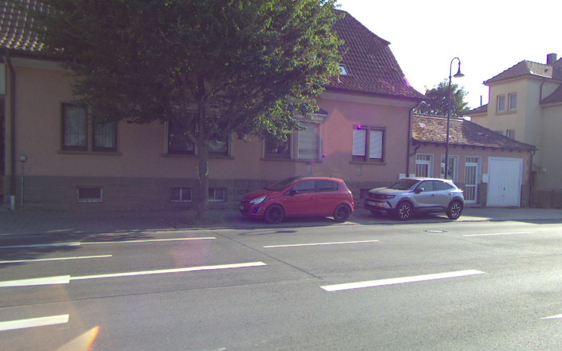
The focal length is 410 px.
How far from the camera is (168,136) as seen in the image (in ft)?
50.1

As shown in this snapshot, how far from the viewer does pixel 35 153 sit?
43.8 feet

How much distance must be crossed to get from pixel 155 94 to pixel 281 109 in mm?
4045

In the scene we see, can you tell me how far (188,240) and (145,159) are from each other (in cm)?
654

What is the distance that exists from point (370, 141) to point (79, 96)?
39.5 feet

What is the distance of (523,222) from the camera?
14139 millimetres

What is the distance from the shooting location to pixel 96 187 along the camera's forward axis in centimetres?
1422

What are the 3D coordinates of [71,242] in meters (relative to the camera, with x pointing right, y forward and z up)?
(-4.37, 8.44, -1.33)

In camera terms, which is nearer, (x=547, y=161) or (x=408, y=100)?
(x=408, y=100)

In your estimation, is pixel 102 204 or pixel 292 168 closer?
pixel 102 204

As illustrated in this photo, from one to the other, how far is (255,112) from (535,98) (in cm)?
2320

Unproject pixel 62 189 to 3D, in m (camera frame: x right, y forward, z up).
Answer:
(-7.33, 13.64, -0.45)

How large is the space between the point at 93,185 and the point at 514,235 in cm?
1327

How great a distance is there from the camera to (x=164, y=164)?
48.9 feet

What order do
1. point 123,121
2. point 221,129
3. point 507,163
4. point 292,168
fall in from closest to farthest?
point 221,129 → point 123,121 → point 292,168 → point 507,163

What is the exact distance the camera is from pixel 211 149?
609 inches

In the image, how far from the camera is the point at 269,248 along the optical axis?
26.3 ft

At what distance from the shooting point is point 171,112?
12214 millimetres

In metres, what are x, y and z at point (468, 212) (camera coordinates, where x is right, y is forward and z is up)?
(7.94, 17.06, -1.52)

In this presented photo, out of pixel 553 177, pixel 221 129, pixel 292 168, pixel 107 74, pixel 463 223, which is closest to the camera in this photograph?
pixel 107 74

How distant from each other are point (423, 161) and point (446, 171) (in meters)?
3.62

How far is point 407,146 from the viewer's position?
63.1ft

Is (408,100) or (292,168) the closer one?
(292,168)
